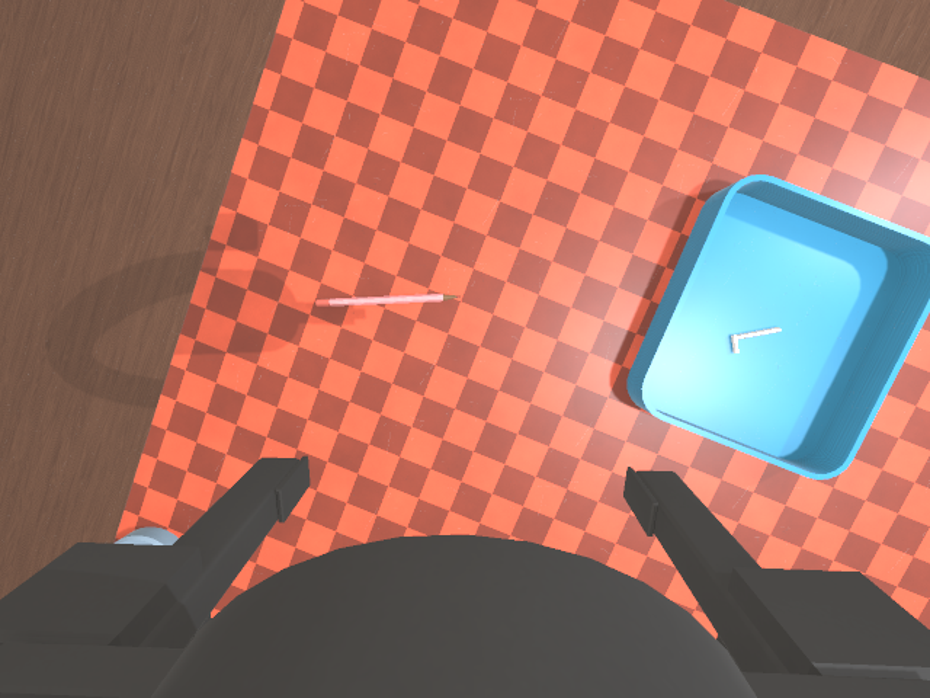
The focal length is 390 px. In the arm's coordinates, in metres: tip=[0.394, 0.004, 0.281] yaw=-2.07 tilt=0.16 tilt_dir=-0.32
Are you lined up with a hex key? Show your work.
Hex key: pixel (750, 335)
Where the gripper would land: (478, 356)
Offset right in the picture ≈ 0.262 m
Offset up in the picture ≈ 0.030 m
Picture right, in the arm's axes = (cos(yaw), sin(yaw)) = (cos(-2.07), sin(-2.07)) = (-0.479, -0.878)
Picture up, in the arm's axes = (-sin(yaw), cos(yaw)) = (0.878, -0.479)
Move = offset right × picture right + offset up × picture up = 0.262 × (-0.479, -0.878) + 0.030 × (0.878, -0.479) = (-0.099, -0.244) m
Target = tip + move = (0.394, 0.004) + (-0.099, -0.244) = (0.295, -0.240) m
Length of the move = √((-0.099)² + (-0.244)²) = 0.263 m
Lined up (within 0.02 m)? 0.263 ≥ 0.02, so no
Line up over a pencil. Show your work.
Pencil: pixel (384, 300)
Where the gripper would land: (478, 356)
Offset right in the picture ≈ -0.095 m
Offset up in the picture ≈ 0.055 m
Picture right, in the arm's axes = (cos(yaw), sin(yaw)) = (cos(-2.07), sin(-2.07)) = (-0.479, -0.878)
Picture up, in the arm's axes = (-sin(yaw), cos(yaw)) = (0.878, -0.479)
Move = offset right × picture right + offset up × picture up = -0.095 × (-0.479, -0.878) + 0.055 × (0.878, -0.479) = (0.094, 0.057) m
Target = tip + move = (0.394, 0.004) + (0.094, 0.057) = (0.488, 0.061) m
Length of the move = √(0.094² + 0.057²) = 0.110 m
Lined up already (within 0.02 m)? 0.110 ≥ 0.02, so no
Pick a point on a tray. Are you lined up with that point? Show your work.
Tray: pixel (820, 306)
Where the gripper would land: (478, 356)
Offset right in the picture ≈ 0.329 m
Offset up in the picture ≈ 0.060 m
Picture right, in the arm's axes = (cos(yaw), sin(yaw)) = (cos(-2.07), sin(-2.07)) = (-0.479, -0.878)
Picture up, in the arm's axes = (-sin(yaw), cos(yaw)) = (0.878, -0.479)
Move = offset right × picture right + offset up × picture up = 0.329 × (-0.479, -0.878) + 0.060 × (0.878, -0.479) = (-0.105, -0.318) m
Target = tip + move = (0.394, 0.004) + (-0.105, -0.318) = (0.289, -0.314) m
Length of the move = √((-0.105)² + (-0.318)²) = 0.335 m
Lined up (within 0.02 m)? 0.335 ≥ 0.02, so no
